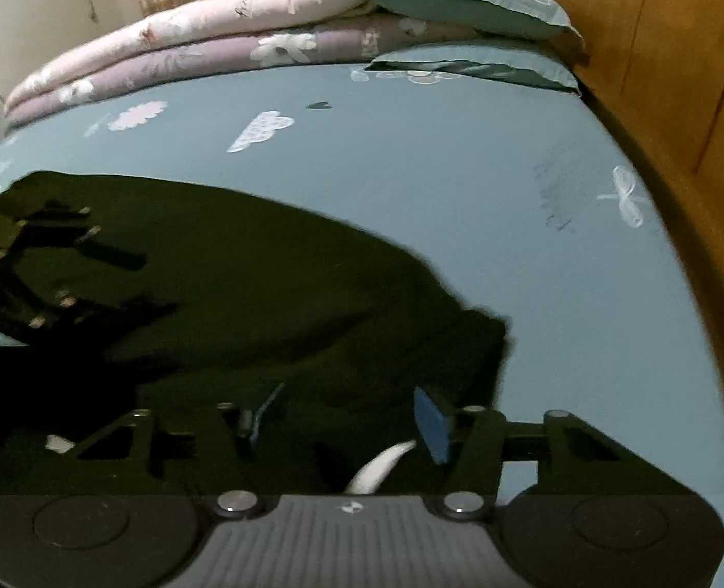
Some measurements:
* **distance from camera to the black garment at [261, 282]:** 11.5 in
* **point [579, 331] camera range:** 10.1 in
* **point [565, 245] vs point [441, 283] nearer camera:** point [441, 283]
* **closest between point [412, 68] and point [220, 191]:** point [220, 191]
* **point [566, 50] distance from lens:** 23.8 in
